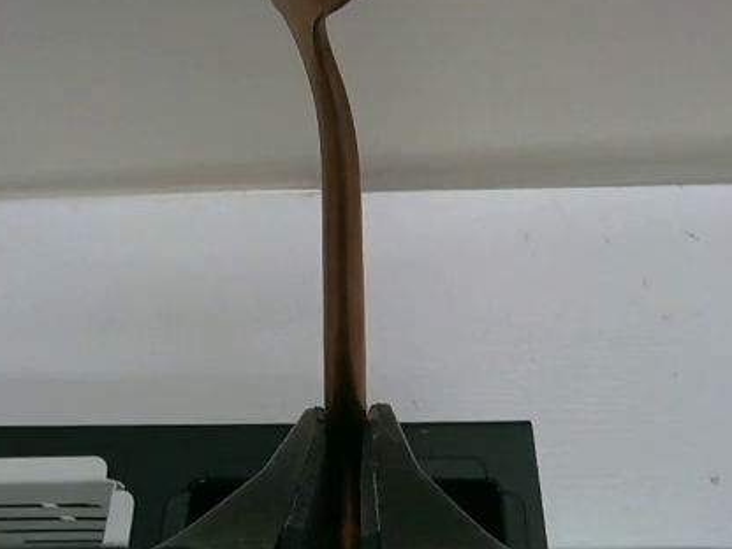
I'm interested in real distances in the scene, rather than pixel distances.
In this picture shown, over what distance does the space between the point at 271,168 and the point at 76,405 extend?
16.6 cm

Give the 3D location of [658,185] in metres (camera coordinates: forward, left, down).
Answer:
(0.391, -0.164, -0.049)

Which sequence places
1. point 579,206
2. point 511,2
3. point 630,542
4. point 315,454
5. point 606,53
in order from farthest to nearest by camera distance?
point 579,206 > point 606,53 > point 511,2 > point 630,542 > point 315,454

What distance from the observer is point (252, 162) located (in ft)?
1.30

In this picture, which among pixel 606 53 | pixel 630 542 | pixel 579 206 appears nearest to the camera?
pixel 630 542

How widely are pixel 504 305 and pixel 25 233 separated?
0.864 ft

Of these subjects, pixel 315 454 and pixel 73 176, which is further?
pixel 73 176

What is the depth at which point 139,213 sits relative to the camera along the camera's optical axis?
1.289 ft

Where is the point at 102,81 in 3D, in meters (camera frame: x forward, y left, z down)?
(0.348, 0.128, -0.093)

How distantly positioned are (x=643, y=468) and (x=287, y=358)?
0.17 metres

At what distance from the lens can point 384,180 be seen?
0.41 metres

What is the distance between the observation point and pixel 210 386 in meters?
0.33

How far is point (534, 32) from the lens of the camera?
0.33 meters

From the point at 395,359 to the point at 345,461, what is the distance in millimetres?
222

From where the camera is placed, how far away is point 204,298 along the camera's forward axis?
0.36 meters

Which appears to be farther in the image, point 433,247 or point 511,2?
point 433,247

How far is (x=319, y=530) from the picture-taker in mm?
85

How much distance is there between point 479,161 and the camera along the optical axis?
15.80 inches

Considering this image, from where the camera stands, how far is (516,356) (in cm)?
33.0

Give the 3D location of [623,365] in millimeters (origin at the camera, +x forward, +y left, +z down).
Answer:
(324, -122, 43)

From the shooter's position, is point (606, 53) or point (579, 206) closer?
point (606, 53)

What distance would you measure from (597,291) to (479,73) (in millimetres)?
123

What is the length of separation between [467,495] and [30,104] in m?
0.31
